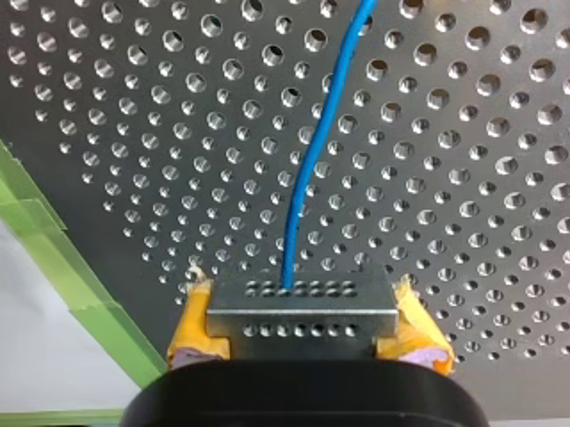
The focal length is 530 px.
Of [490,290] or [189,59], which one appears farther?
[490,290]

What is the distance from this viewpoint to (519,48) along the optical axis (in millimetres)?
209

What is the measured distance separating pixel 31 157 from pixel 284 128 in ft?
0.49

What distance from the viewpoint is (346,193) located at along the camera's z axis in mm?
270

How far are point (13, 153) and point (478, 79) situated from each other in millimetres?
246

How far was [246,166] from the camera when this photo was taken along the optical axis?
27.3cm

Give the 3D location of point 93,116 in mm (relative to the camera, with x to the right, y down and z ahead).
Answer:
(-97, -49, 276)

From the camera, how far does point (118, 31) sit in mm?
243

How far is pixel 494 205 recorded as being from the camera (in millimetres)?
255

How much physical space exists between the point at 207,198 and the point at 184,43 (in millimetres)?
85

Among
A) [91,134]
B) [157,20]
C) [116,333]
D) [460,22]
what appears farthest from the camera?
[116,333]

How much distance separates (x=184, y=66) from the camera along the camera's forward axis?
246 millimetres

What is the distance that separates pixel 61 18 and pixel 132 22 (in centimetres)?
3.5

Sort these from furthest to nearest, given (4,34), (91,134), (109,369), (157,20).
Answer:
(109,369) → (91,134) → (4,34) → (157,20)

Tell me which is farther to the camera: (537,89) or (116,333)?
(116,333)

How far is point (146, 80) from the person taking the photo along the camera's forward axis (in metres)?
0.26

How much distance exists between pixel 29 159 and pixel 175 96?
10.5 centimetres

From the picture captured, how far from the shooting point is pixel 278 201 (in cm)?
28.5

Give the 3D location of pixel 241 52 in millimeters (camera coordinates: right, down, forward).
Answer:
(-19, -70, 236)

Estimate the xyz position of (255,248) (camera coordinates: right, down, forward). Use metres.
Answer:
(-0.017, 0.020, 0.311)

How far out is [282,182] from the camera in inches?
10.86

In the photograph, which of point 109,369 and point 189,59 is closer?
point 189,59

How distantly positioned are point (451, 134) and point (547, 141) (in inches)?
1.55
